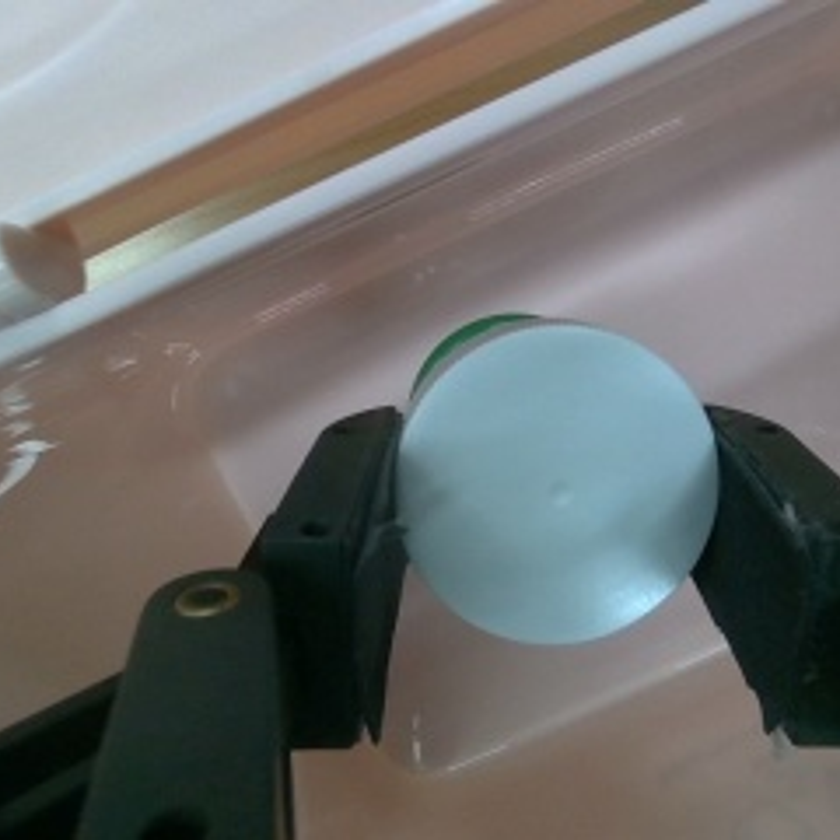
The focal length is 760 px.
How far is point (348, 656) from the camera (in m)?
0.075
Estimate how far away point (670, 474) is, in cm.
9.4
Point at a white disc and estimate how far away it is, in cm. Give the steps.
Position in the image: (554, 446)
Opposite edges: (556, 323), (556, 642)
Size in the image = 642 - 323 = 319 px
Real size: about 4.0 cm
Distance from the camera = focal length * real size / size in the image = 760 * 4.0 / 319 = 9.5 cm
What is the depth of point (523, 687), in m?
0.229
